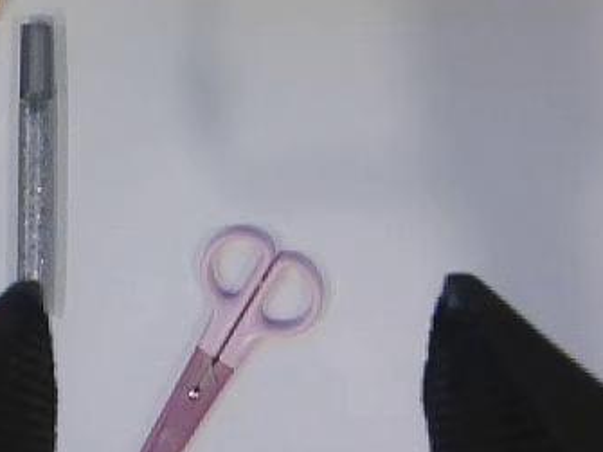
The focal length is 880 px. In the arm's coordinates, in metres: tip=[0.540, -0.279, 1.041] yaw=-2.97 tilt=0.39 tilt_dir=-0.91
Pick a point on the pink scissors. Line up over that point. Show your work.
Pink scissors: at (242, 321)
Spot straight below the gripper: (338, 130)
Error right in the image ≈ -0.039 m
Error up in the image ≈ -0.078 m
Image right, in the arm's axes = (cos(yaw), sin(yaw)) = (cos(-2.97), sin(-2.97)) = (-0.985, -0.171)
Image up, in the arm's axes = (-sin(yaw), cos(yaw)) = (0.171, -0.985)
Move = error right × image right + error up × image up = -0.039 × (-0.985, -0.171) + (-0.078) × (0.171, -0.985) = (0.025, 0.083) m
New position = tip + move = (0.540, -0.279) + (0.025, 0.083) = (0.565, -0.196) m
Distance to move = √(0.025² + 0.083²) = 0.087 m
Lined up already (within 0.02 m)? 0.087 ≥ 0.02, so no
